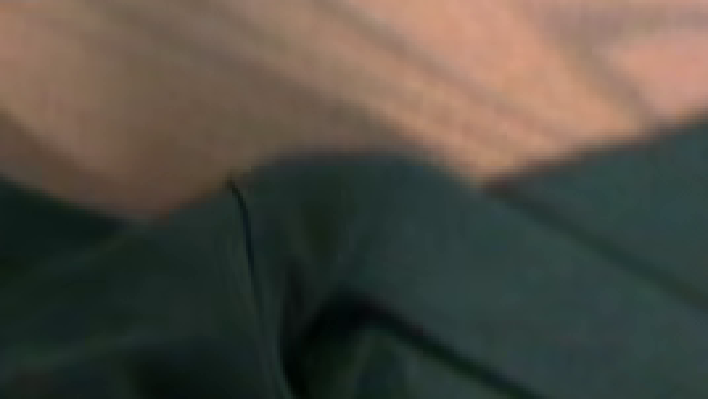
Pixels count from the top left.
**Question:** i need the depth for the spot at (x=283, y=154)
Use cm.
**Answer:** 26.4cm

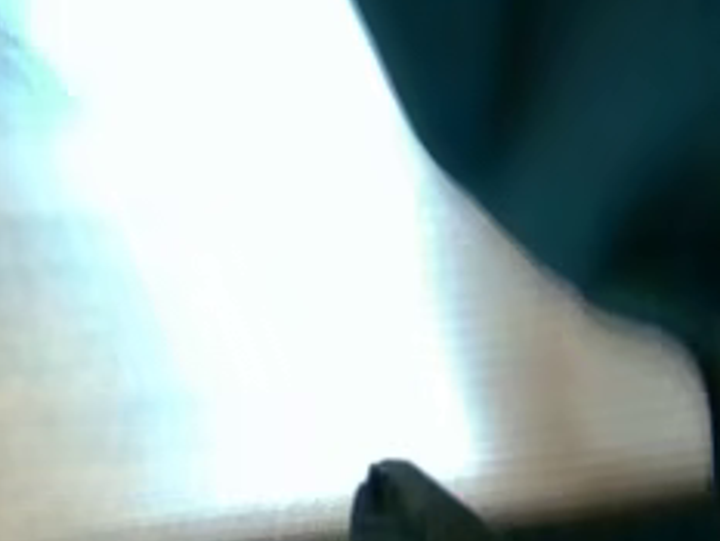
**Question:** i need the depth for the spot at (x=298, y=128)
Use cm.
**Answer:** 16.7cm

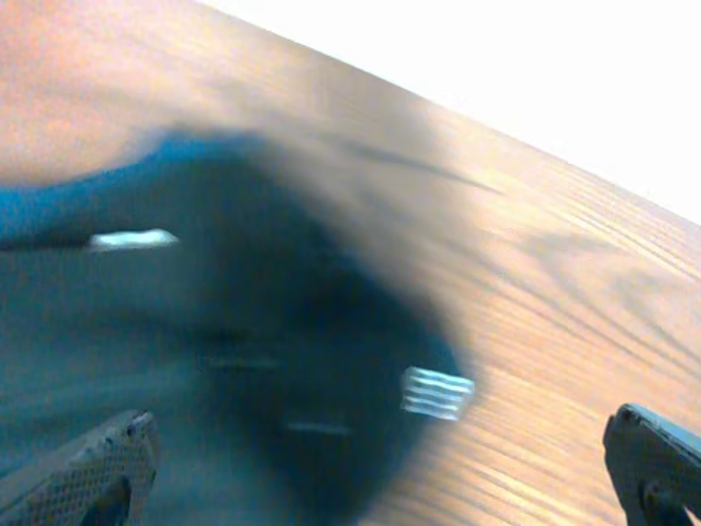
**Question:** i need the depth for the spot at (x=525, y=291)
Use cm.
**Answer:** 37.9cm

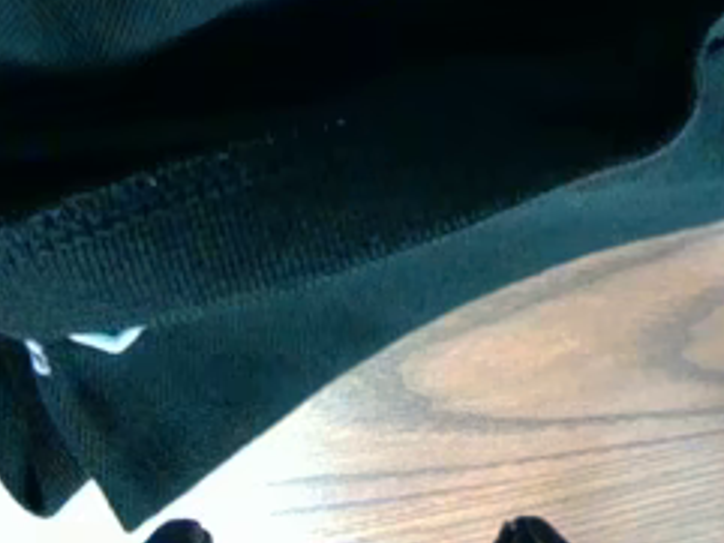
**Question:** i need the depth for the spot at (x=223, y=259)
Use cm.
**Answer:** 14.3cm

